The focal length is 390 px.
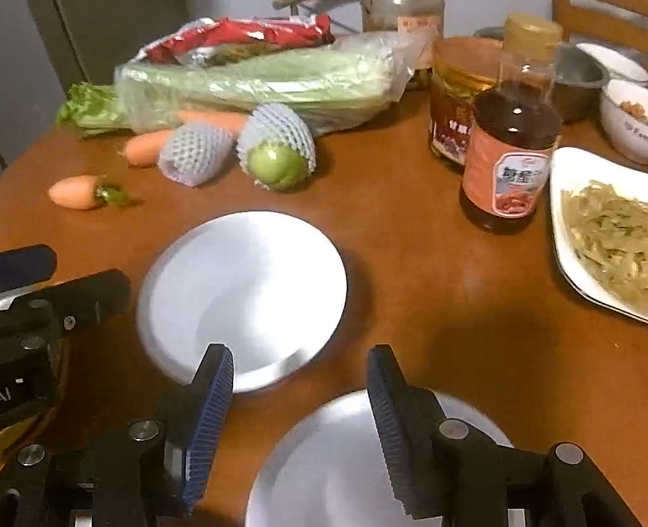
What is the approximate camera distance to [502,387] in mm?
202

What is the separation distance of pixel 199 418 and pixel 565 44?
0.539 meters

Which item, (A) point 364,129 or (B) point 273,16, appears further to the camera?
(B) point 273,16

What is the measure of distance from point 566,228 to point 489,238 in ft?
0.195

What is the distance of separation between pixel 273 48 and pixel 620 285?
1.236 ft

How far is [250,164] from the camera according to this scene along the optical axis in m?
0.290

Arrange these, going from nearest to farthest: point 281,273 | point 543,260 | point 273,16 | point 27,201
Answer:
point 281,273
point 543,260
point 27,201
point 273,16

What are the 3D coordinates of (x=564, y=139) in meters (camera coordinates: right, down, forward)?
(0.254, -0.127, 0.342)

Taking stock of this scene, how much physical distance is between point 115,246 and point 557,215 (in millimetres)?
345

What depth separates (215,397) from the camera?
0.315 feet

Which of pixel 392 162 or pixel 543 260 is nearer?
pixel 543 260

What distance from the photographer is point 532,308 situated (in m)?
0.231

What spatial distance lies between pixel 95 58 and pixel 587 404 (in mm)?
1108

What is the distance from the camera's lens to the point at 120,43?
0.844 meters

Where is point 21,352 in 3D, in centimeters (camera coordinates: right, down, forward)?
(-7.4, 2.3, 7.5)

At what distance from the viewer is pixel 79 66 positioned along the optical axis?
725 mm

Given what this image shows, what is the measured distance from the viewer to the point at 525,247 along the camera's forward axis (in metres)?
0.262

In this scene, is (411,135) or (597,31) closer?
(411,135)

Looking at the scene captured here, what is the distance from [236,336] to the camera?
19.5 centimetres

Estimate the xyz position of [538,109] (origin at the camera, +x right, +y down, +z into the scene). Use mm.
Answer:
(132, -92, 201)

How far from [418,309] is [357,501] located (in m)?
0.130

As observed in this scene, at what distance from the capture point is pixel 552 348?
21.2cm

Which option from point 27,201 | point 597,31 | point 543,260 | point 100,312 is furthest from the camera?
point 597,31
